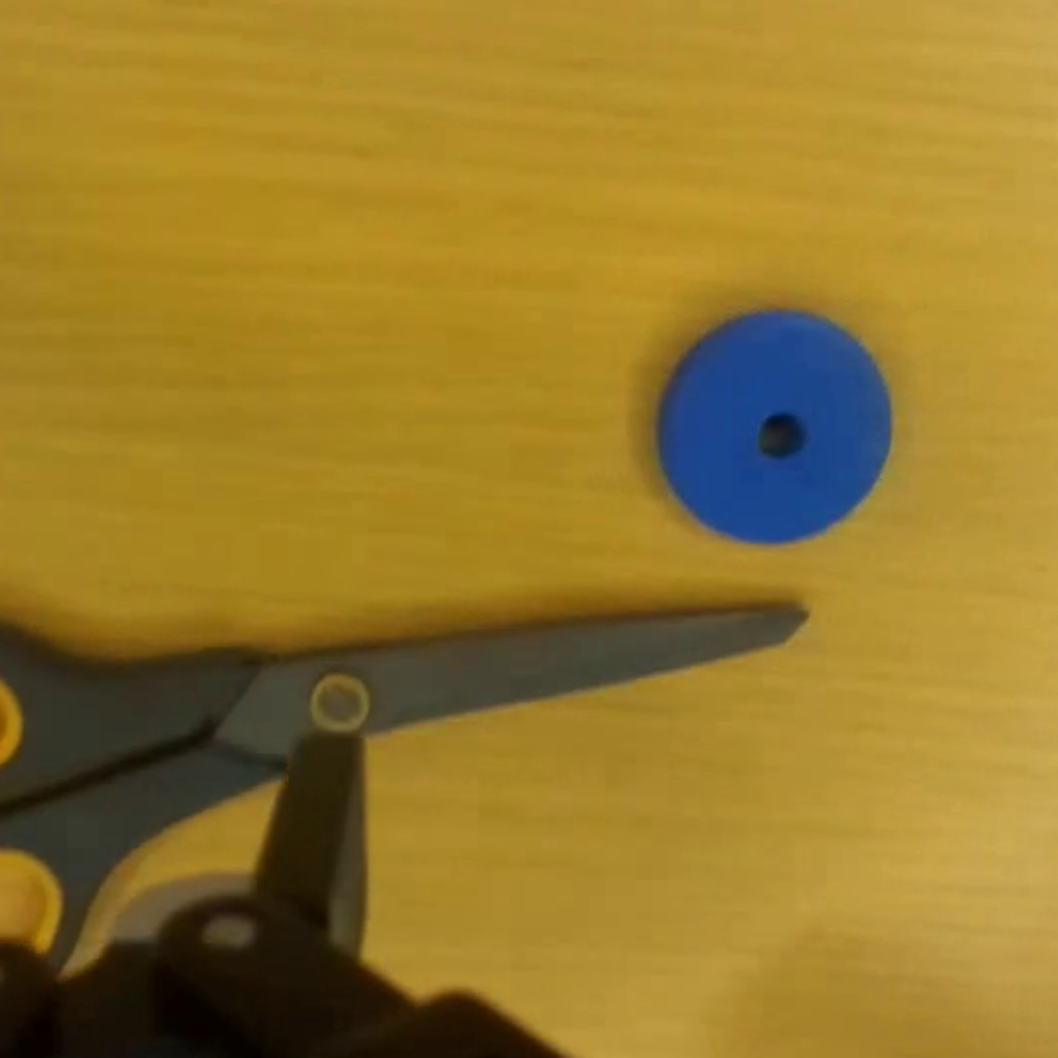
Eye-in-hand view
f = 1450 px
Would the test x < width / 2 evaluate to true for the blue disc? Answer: No
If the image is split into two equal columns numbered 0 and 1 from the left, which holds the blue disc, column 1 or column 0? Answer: Column 1
